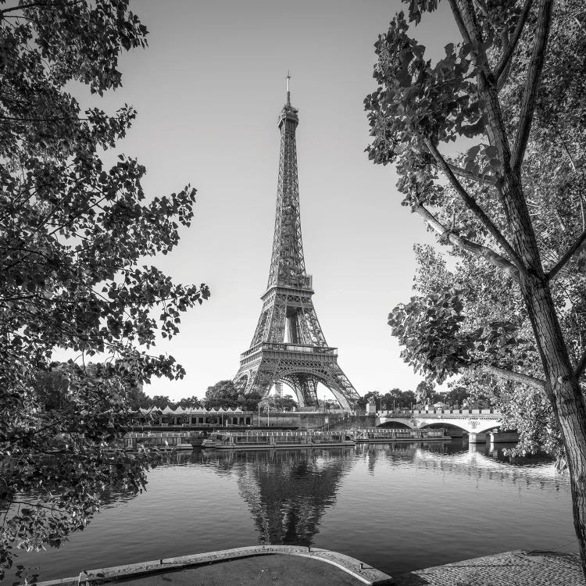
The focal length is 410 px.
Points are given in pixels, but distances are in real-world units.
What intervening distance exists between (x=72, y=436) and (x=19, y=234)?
2.41 m

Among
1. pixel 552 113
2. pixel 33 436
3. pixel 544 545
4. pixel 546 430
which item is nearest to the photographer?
pixel 33 436

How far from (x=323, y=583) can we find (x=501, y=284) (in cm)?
982

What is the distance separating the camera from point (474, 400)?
650 inches

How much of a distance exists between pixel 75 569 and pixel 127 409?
1343 centimetres

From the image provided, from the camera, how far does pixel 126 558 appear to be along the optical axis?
15.2m

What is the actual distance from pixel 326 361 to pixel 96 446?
247ft

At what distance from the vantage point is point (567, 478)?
3362cm

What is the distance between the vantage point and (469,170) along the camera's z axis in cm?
420

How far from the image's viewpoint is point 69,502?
4.96m

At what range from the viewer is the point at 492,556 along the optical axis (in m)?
13.0

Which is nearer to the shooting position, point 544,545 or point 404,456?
point 544,545

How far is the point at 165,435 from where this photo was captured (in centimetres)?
5631

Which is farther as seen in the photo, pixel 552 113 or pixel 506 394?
pixel 506 394

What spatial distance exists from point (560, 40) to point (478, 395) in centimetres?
1040

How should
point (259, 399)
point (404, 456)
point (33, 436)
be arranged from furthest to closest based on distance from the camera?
point (259, 399)
point (404, 456)
point (33, 436)

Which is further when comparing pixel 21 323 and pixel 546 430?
pixel 546 430

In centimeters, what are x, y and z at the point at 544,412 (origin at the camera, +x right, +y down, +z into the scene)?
(735, 351, 1198)

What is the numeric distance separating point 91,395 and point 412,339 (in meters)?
4.25

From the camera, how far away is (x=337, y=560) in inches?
455

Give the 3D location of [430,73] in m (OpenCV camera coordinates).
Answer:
(1.36, -2.17, 4.05)

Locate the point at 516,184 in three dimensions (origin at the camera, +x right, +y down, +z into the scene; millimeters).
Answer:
(2080, -1009, 3818)

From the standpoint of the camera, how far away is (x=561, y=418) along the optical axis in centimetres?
355
